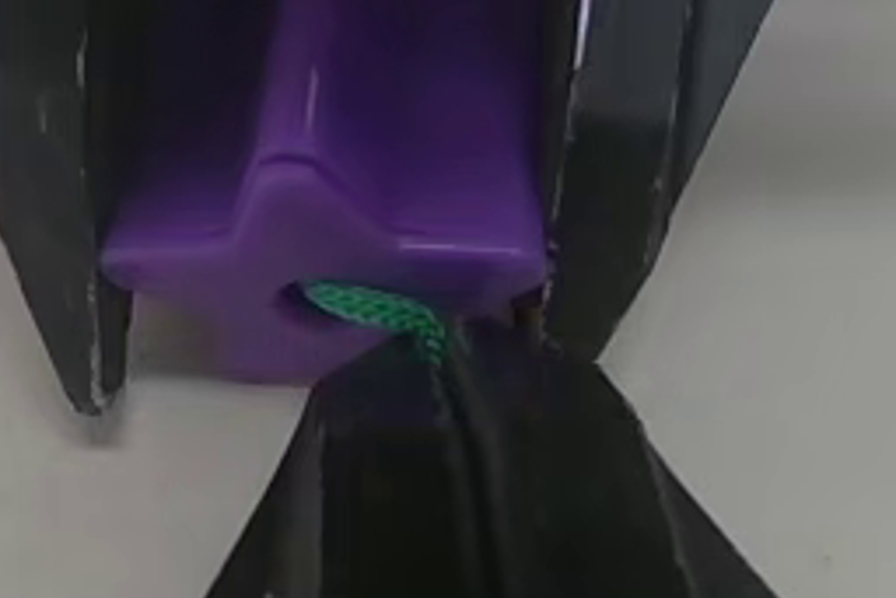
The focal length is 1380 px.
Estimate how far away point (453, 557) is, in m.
0.068
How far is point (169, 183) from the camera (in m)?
0.100
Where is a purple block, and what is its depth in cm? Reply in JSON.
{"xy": [337, 131], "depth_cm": 9.3}
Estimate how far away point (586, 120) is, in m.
0.093
